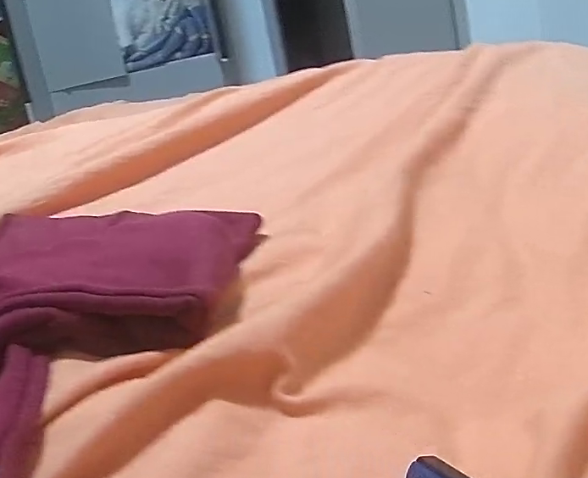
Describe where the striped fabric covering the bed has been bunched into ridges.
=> The fabric covering the bed is plain rather than striped, and its ridges run across much of the surface.
how far away is the maroon shirt at x=58, y=286 from the camera in this shot
Use millimetres.
=> ~263 millimetres
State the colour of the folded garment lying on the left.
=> Maroon or dark purple
For my depth test, please say which of point x=12, y=414 and point x=512, y=321 is the farther object.
=> Point x=512, y=321
What's the distance from my viewpoint to the orange bedspread at x=490, y=252? Use millimetres.
=> ~326 millimetres
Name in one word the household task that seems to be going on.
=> Folding
